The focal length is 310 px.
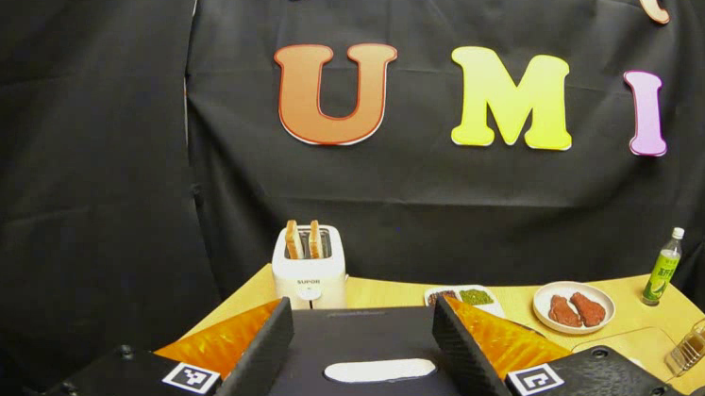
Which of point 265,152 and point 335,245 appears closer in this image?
point 335,245

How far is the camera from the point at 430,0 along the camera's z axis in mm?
578

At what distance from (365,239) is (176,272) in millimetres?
550

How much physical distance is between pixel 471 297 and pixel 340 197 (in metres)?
0.395

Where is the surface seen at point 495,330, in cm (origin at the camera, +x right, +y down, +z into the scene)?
(5.7, 6.3, 10.3)

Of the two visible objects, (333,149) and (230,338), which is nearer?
(230,338)

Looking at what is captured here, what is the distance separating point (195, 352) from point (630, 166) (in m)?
0.940

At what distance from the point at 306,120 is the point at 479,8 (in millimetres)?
548

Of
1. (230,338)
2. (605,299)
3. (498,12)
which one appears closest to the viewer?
(230,338)

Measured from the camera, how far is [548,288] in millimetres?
536

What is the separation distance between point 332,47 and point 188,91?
42.2cm

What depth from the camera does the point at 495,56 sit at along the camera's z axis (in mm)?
588

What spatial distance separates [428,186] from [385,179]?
10.1 centimetres

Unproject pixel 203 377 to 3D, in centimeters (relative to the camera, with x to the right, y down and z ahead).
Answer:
(-4.4, 6.0, 6.5)

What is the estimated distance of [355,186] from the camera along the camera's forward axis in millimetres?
707

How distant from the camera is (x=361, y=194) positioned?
2.330ft

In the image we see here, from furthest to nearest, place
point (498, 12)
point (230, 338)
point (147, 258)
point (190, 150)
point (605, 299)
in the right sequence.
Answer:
1. point (190, 150)
2. point (147, 258)
3. point (498, 12)
4. point (605, 299)
5. point (230, 338)

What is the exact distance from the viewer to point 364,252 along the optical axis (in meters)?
0.748

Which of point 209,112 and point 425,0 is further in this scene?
point 209,112

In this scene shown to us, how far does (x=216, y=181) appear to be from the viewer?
0.774 meters

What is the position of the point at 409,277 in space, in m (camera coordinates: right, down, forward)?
(0.145, 0.239, 0.753)

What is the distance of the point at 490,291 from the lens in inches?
22.70

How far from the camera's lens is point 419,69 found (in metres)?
0.631
